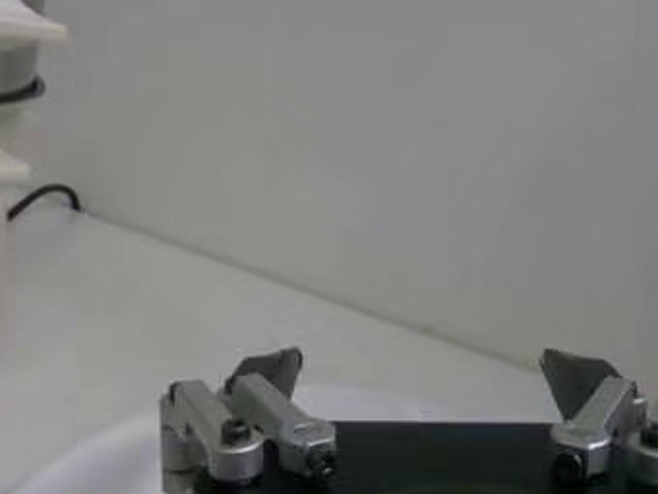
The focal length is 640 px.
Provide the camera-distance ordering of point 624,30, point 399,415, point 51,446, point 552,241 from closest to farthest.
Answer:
point 51,446 → point 399,415 → point 624,30 → point 552,241

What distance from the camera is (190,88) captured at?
1.826 feet

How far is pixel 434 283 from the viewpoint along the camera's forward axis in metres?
0.522

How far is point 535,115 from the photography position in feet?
1.520

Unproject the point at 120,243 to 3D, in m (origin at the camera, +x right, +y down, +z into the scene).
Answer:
(-0.179, -0.004, 0.574)

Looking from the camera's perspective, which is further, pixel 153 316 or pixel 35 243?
pixel 35 243

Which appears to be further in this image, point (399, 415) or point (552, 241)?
point (552, 241)

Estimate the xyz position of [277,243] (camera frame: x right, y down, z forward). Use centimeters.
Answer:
(-4.3, -0.4, 56.1)

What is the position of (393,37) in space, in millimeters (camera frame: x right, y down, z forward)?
(51, -164, 487)

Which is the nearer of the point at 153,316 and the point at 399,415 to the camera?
the point at 399,415

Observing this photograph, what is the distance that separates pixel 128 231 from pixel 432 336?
0.292 meters

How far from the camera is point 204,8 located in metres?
0.540

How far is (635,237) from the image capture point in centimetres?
46.0

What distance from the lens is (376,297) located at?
54.1cm

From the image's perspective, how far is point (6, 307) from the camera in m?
0.431

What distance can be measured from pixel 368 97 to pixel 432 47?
6.5cm

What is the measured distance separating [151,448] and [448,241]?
11.41 inches

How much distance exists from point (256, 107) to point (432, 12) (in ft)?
0.549

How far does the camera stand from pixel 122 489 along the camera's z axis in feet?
0.913

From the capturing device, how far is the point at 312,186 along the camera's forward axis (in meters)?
0.538

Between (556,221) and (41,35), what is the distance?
371mm

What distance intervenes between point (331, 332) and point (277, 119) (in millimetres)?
183

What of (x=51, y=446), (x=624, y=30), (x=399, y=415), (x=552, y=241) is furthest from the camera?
(x=552, y=241)
